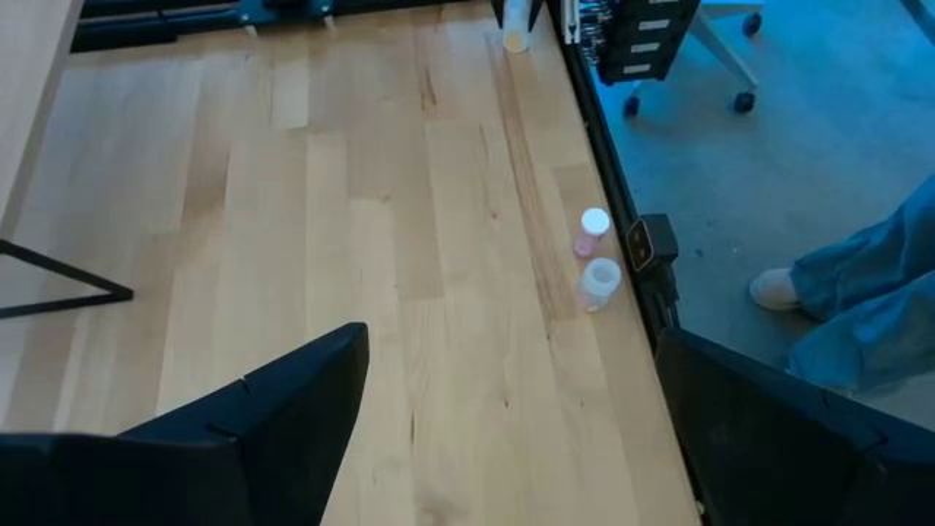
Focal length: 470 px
tool tip to the small bottle located at column 595, row 219: 356 mm
